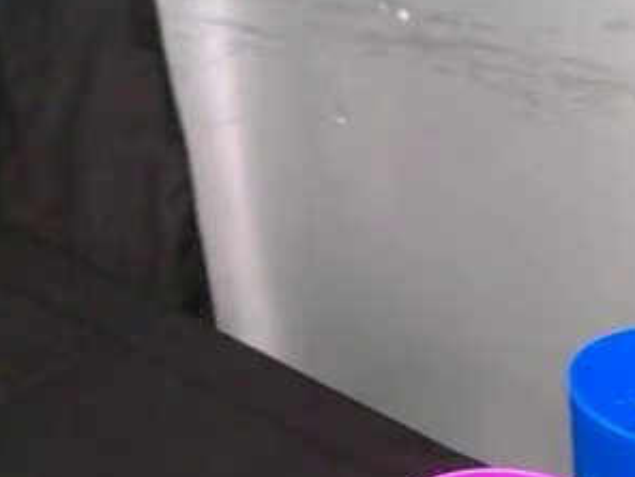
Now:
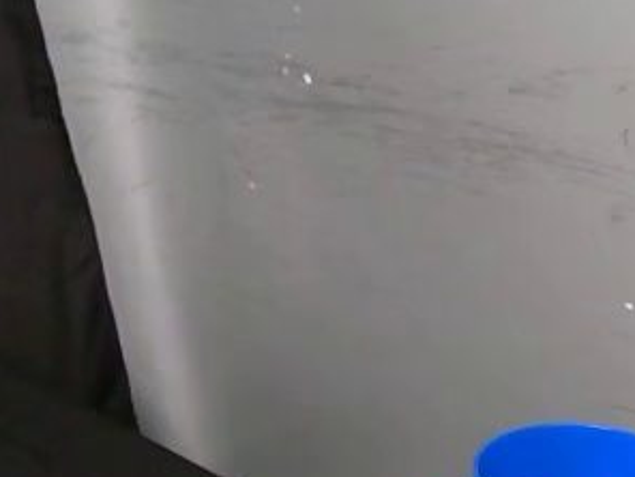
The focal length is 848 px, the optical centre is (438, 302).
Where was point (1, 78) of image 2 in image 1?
[109, 10]
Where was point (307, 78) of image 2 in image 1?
[404, 14]
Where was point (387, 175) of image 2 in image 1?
[478, 111]
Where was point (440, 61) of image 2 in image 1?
out of view
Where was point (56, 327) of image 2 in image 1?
[151, 253]
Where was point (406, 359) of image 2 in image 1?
[487, 294]
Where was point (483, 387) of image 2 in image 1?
[562, 323]
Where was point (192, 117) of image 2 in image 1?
[286, 53]
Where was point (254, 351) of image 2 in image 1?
[336, 284]
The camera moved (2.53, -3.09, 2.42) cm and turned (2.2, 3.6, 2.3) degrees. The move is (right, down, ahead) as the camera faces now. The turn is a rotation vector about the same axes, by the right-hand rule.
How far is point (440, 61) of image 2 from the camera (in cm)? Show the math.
In image 1: out of view, so can't triangulate
Depth ≈ 66.2 cm
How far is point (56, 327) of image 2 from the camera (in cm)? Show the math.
In image 1: (151, 253)
Lens distortion: small
With the camera's turn undone = (151, 253) rotated by (-2.2, -3.6, -2.3) degrees = (90, 298)
Parallax in x = 90 − 56 = 34 px
Pixels from centre = 90 − 438 = -348 px
Depth = (focal length × move right − pixels from centre × move ahead) ÷ parallax = (848 × 2.53 − (-348) × 2.42) ÷ 34 = (2145.44 − (-842.16)) ÷ 34 = 2987.6 ÷ 34 = 87.9 cm
